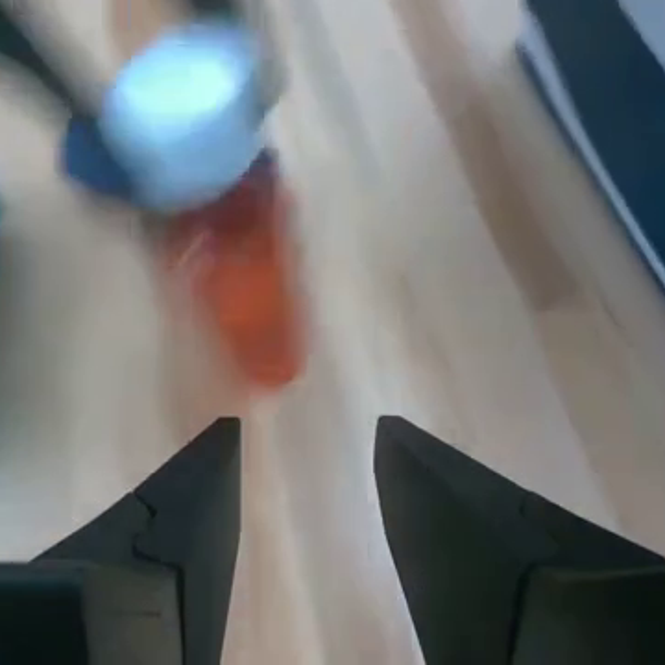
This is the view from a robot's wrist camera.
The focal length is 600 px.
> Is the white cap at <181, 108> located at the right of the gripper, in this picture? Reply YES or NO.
NO
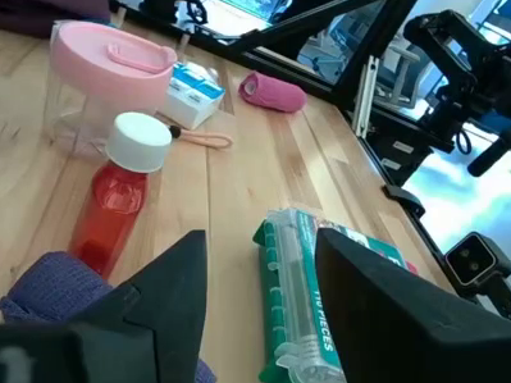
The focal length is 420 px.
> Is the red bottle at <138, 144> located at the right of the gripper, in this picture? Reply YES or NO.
NO
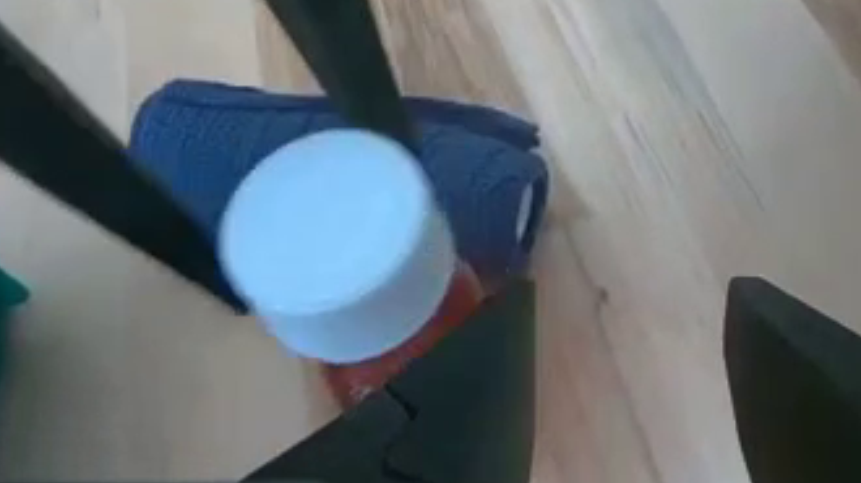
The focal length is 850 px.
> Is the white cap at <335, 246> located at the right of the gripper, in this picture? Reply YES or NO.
NO
